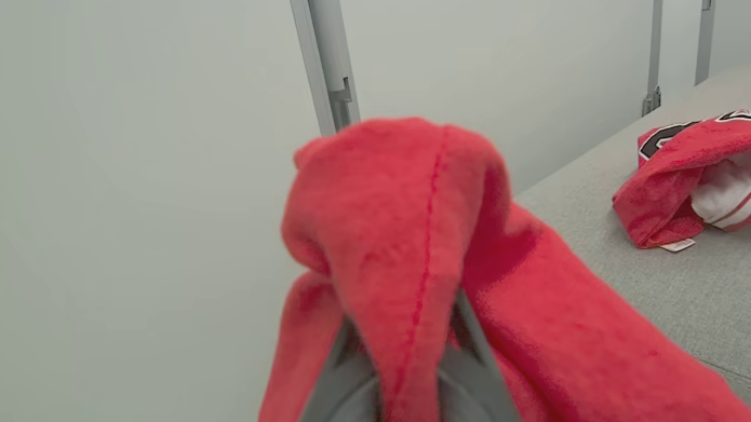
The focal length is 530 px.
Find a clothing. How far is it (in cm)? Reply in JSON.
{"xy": [732, 167], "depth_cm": 46.2}
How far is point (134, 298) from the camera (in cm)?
57.5
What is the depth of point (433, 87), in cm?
85.5
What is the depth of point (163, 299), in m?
0.600
